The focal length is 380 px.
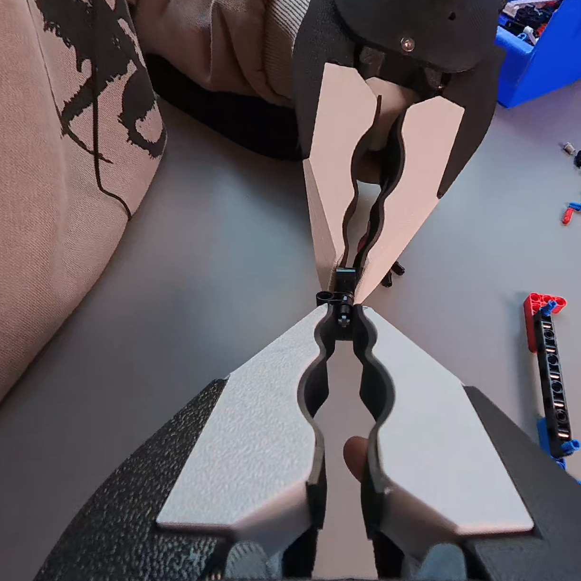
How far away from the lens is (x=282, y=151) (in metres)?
0.31

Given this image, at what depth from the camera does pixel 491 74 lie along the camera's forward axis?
17.3cm

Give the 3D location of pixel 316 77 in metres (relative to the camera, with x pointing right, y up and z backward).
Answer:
(0.013, 0.087, -0.175)

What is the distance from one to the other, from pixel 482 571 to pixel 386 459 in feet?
0.08

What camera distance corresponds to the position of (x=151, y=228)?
272 mm

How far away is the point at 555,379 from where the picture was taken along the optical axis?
0.18 metres

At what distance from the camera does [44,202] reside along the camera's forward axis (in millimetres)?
220

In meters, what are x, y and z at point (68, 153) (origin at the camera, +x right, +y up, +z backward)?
(-0.115, 0.069, -0.240)

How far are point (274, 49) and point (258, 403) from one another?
252mm

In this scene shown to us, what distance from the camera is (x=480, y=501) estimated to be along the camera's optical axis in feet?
0.19

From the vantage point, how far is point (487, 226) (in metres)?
0.27

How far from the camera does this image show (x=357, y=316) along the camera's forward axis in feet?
0.42

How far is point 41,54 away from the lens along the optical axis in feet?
0.74

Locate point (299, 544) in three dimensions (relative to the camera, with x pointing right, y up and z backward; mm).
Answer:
(4, -111, -153)
